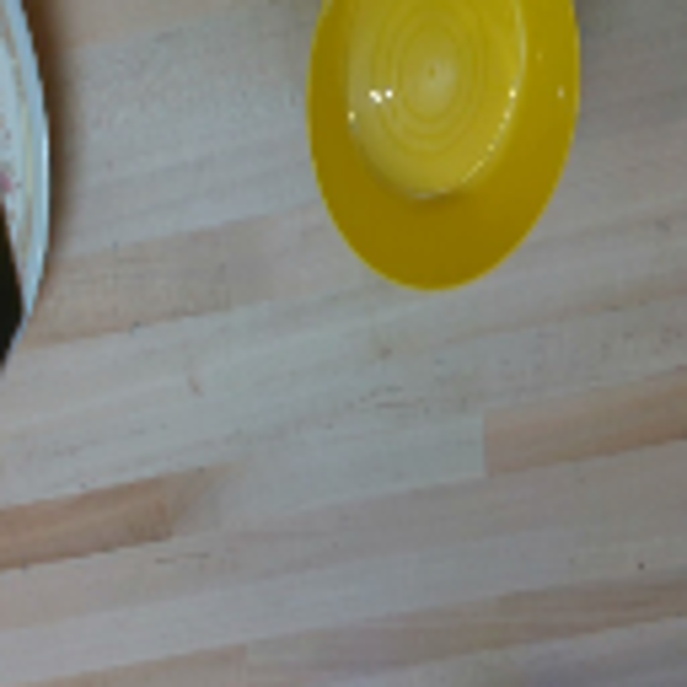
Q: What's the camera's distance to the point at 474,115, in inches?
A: Close to 13.0 inches.
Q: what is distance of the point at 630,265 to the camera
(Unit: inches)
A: I'd say 14.0 inches.
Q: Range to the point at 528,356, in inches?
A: 14.7 inches.
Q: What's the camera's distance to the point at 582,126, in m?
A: 0.330 metres.
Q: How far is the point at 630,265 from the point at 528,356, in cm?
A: It comes to 6.3 centimetres.
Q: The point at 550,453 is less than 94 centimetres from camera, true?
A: Yes.
